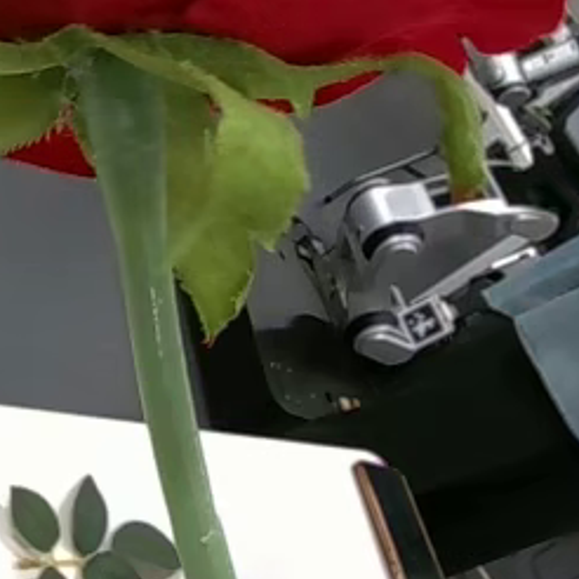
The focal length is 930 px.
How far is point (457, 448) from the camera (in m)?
1.162
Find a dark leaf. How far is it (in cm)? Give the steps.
Location: (34, 516)
Edge pixels: (18, 488), (48, 549)
Apparent size = √((48 − 18)² + (549 − 488)²) = 68 px
Physical size ≈ 4.2 cm
Depth = focal length × physical size ÷ apparent size = 930 × 4.2 ÷ 68 = 57.4 cm
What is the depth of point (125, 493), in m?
0.656
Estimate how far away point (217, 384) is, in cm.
210.7
